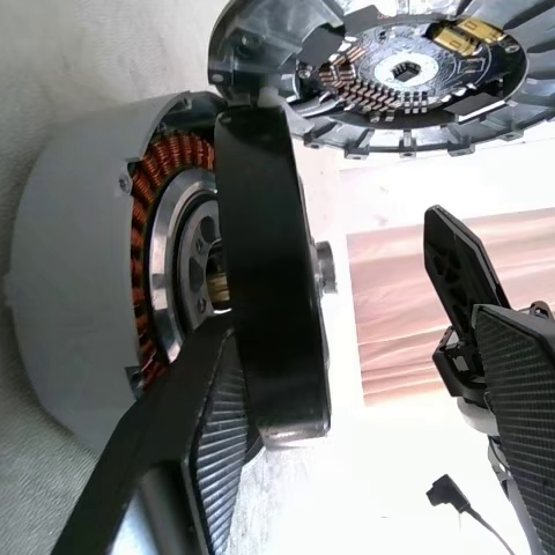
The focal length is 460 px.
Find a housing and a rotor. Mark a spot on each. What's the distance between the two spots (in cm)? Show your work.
Housing: pixel (78, 305), depth ~ 7.9 cm
Rotor: pixel (274, 290), depth ~ 7.9 cm
Offset across the image ~ 3.5 cm
Depth offset = 7.9 - 7.9 = 0.0 cm
Straight-line distance = sqrt(offset across the image**2 + depth offset**2) = sqrt(3.5**2 + 0.0**2) = 3.5 cm
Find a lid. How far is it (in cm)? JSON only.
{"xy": [430, 69], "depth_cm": 10.7}
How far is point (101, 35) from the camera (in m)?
0.125
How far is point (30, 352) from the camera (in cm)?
8.2
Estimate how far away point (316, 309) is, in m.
0.079
